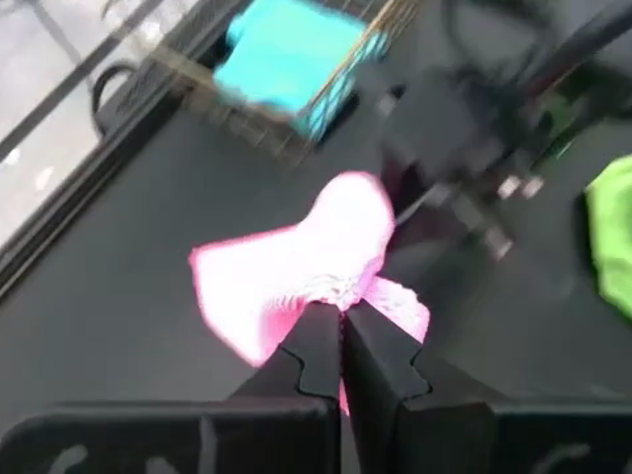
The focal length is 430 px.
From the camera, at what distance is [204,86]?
1.571ft

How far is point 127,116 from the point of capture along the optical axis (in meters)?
0.446

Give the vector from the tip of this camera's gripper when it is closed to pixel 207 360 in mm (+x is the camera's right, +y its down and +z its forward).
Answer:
(-102, 89, 262)

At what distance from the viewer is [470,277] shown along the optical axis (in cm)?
38.4

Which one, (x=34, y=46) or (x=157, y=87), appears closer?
(x=157, y=87)

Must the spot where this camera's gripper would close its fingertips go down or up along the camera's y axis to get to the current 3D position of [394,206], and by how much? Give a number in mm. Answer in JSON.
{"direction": "up", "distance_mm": 40}

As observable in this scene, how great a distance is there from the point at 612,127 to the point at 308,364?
1.593ft

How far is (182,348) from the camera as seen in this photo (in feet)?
1.235

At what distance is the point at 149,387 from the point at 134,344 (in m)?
0.042

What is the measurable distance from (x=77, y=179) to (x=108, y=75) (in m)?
0.963

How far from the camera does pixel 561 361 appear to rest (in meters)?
0.353

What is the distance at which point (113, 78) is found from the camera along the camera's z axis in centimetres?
124.3

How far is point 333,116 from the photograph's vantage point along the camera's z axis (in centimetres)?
44.4

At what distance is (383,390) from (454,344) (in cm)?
32.3

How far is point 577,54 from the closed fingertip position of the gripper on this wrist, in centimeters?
15.0

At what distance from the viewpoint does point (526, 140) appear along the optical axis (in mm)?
219

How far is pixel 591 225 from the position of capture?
0.392m

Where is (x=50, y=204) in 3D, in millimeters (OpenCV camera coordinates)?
(-265, -32, 413)

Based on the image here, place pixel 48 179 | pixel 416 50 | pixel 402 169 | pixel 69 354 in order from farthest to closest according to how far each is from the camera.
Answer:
pixel 48 179 > pixel 416 50 > pixel 69 354 > pixel 402 169

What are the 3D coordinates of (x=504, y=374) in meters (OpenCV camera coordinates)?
(0.154, 0.113, 0.352)

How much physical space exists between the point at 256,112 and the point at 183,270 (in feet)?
0.604

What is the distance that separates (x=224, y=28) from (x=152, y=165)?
6.81 inches

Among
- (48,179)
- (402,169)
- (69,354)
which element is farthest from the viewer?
(48,179)

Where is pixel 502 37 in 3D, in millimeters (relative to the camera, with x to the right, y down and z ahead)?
(205, -221, 478)

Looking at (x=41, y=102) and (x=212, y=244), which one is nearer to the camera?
(x=212, y=244)

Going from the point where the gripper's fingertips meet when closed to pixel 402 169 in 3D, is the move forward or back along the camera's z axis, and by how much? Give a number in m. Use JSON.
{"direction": "forward", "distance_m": 0.146}

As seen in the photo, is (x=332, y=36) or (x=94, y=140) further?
(x=94, y=140)
